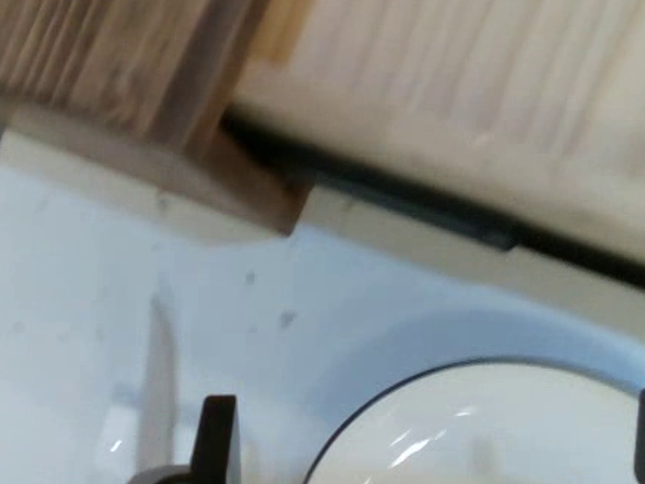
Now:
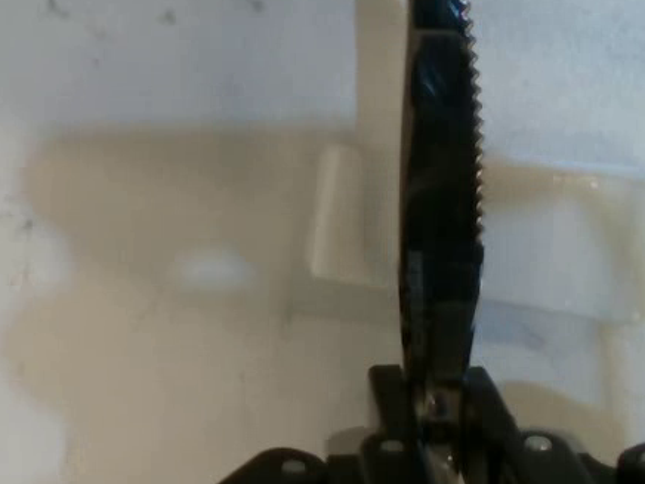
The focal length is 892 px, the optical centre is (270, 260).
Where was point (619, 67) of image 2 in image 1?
[245, 398]
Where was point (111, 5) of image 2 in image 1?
[36, 338]
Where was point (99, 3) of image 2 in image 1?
[31, 336]
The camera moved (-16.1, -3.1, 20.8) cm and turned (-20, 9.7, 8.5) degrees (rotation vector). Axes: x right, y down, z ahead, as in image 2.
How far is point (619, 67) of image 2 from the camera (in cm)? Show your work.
In image 1: (245, 398)
Lens distortion: small
Without the rotation = (245, 398) rotated by (20, -9.7, -8.5) degrees = (88, 97)
Parallax in x = 88 - 619 = -531 px
Pixels from centre = 88 - 270 = -182 px
Depth = (focal length × move right - pixels from centre × move ahead) / parallax = (892 × (-16.1) - (-182) × 20.8) / (-531) = (-14361.2 - (-3785.6)) / (-531) = -10575.6 / (-531) = 19.9 cm
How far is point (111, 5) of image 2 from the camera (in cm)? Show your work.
In image 1: (36, 338)
Lens distortion: small
Without the rotation = (36, 338) rotated by (20, -9.7, -8.5) degrees = (-152, 66)
Parallax in x = -152 - 111 = -263 px
Pixels from centre = -152 - 270 = -422 px
Depth = (focal length × move right - pixels from centre × move ahead) / parallax = (892 × (-16.1) - (-422) × 20.8) / (-263) = (-14361.2 - (-8777.6)) / (-263) = -5583.6 / (-263) = 21.2 cm
